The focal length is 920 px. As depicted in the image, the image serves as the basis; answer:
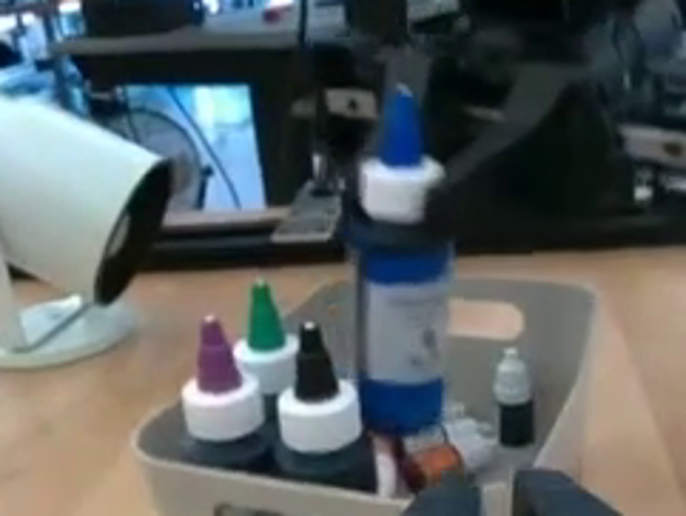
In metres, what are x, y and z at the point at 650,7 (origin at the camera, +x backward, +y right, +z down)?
(-0.375, 0.125, -0.101)

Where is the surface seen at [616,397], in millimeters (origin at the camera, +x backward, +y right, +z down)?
(-484, 147, 75)

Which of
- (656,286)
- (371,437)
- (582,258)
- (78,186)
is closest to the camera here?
(371,437)

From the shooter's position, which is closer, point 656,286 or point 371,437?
point 371,437

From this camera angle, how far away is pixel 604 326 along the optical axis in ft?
1.876

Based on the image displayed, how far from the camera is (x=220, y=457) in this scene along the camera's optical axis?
11.62 inches

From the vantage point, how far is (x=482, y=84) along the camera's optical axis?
0.345 m

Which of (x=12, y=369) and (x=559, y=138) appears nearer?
(x=559, y=138)

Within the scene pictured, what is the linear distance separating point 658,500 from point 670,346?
16.5 centimetres

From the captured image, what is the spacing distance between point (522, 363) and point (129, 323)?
328 millimetres

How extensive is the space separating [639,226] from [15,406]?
0.463 metres

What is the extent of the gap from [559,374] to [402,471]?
14.9 centimetres

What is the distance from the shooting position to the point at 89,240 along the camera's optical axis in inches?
22.41

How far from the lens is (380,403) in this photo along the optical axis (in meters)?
0.308

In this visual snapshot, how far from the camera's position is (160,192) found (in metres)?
0.633

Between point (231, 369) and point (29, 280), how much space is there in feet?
1.527

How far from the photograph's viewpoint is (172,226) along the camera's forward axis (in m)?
0.837

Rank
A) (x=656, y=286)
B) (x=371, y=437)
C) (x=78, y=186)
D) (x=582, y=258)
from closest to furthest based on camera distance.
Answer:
(x=371, y=437) → (x=78, y=186) → (x=656, y=286) → (x=582, y=258)

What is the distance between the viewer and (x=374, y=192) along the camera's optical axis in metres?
0.296

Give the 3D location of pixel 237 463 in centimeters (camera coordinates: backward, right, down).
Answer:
(-29.3, -3.3, 6.6)

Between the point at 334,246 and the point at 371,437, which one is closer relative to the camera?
the point at 371,437

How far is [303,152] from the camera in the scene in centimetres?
113.7

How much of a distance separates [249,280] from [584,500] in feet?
2.103
